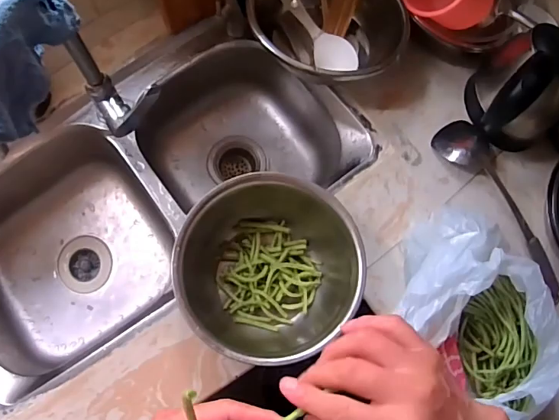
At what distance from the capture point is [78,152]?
76.5cm

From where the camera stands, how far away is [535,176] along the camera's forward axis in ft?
2.171

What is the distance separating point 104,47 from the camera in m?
0.721

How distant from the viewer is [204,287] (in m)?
0.595

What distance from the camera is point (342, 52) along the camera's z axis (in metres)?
0.667

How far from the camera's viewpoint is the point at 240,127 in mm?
856

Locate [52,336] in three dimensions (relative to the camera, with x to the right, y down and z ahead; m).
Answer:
(-0.402, 0.228, 0.753)

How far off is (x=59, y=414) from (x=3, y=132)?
16.17 inches

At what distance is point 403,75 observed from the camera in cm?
71.1

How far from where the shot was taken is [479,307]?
581 mm

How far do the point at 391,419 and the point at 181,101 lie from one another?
705mm

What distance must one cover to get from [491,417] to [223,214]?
451mm

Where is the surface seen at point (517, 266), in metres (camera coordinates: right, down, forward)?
(0.303, 0.065, 0.535)

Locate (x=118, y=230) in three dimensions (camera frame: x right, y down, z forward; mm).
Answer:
(-290, 36, 813)

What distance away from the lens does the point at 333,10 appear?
2.282ft
